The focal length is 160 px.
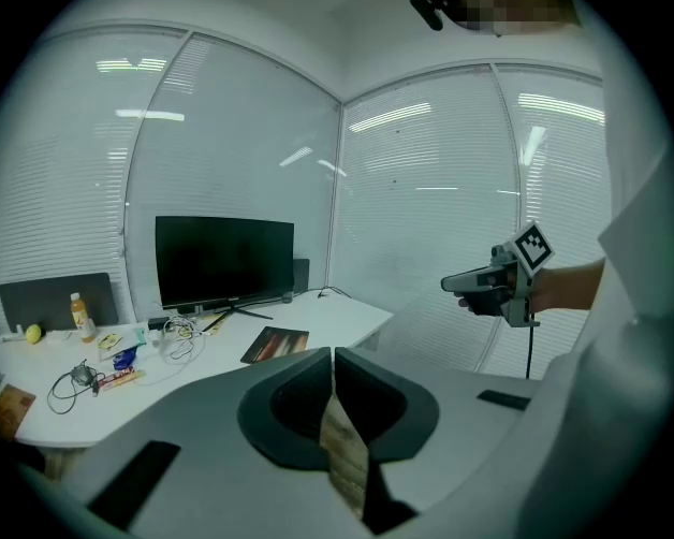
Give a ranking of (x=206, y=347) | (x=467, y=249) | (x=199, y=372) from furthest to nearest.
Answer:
1. (x=467, y=249)
2. (x=206, y=347)
3. (x=199, y=372)

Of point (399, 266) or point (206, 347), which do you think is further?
point (399, 266)

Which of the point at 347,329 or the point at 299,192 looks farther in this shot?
the point at 299,192

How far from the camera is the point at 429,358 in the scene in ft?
2.71

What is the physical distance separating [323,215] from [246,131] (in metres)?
0.76

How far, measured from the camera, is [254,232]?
0.68 meters

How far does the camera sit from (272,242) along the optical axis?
0.75m

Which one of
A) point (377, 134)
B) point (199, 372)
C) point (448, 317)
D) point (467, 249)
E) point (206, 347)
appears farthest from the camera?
point (377, 134)

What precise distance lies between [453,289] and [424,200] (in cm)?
76.2

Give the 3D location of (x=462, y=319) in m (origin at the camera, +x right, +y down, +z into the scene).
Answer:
(0.659, 0.264, 0.716)

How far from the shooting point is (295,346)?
1.857 ft

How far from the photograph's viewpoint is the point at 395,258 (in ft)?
3.15

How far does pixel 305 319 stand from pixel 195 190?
2.746 feet

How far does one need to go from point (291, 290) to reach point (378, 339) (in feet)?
1.95

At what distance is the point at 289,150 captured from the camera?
0.89 metres

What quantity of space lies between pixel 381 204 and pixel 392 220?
13.6 cm

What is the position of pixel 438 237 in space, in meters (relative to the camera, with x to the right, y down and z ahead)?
(0.545, -0.170, 0.784)

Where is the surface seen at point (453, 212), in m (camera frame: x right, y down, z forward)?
(0.607, -0.299, 0.716)

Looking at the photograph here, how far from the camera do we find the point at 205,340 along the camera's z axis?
1.597ft

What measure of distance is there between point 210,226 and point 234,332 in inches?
17.71

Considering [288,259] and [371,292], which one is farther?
[371,292]

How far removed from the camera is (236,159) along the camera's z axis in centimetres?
67.9

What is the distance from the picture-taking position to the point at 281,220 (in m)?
0.96
